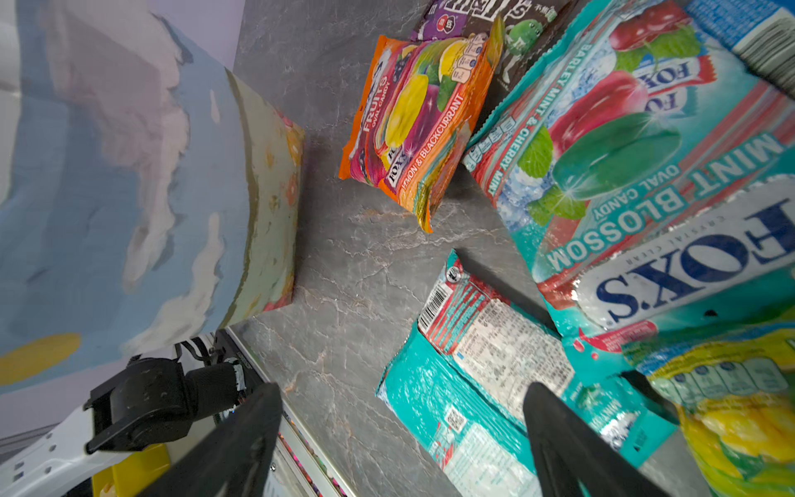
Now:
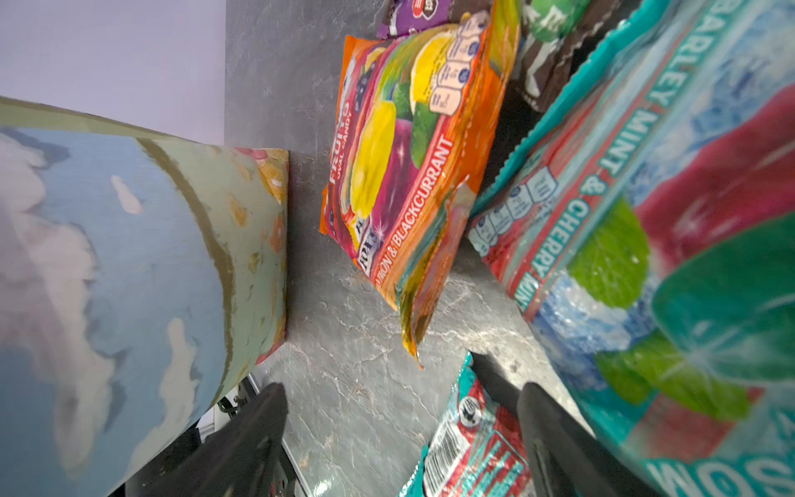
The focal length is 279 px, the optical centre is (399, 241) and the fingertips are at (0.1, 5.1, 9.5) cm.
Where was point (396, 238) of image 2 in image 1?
[422, 153]
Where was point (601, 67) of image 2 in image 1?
[540, 69]
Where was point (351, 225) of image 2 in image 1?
[383, 154]
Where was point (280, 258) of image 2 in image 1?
[292, 213]
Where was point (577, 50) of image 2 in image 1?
[529, 60]
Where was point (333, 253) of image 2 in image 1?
[345, 198]
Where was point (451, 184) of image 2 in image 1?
[461, 119]
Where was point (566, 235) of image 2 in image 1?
[518, 146]
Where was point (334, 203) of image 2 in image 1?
[366, 145]
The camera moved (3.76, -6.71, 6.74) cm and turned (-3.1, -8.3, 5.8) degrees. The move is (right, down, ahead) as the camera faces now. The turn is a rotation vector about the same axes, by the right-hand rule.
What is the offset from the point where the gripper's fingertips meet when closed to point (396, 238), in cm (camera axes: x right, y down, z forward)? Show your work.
Match in image 1: (422, 153)
Lens distortion: small, but non-square pixels can throw off triangulation
Depth by eye ≈ 11.4 cm
Right of the camera = (x − centre x) × depth ÷ focal length = (396 − 399) × 11.4 ÷ 279 = -0.1 cm
Down from the camera = (y − centre y) × depth ÷ focal length = (238 − 241) × 11.4 ÷ 279 = -0.1 cm
Offset = (right, down, depth) − fingertips = (-0.1, -0.1, 11.4) − (0.1, 5.1, 9.5) = (-0.2, -5.2, 1.9) cm
Between the fingers? no
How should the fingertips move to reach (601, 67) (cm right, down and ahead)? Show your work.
Match in image 1: (540, 69)
Lens distortion: small, but non-square pixels can throw off triangulation
Depth by eye ≈ 8.2 cm
Right of the camera ≈ 6.0 cm
Down from the camera ≈ -4.8 cm
Offset = (right, down, depth) − fingertips = (6.0, -4.8, 8.2) − (0.1, 5.1, 9.5) = (5.9, -9.9, -1.3) cm
Between the fingers? no
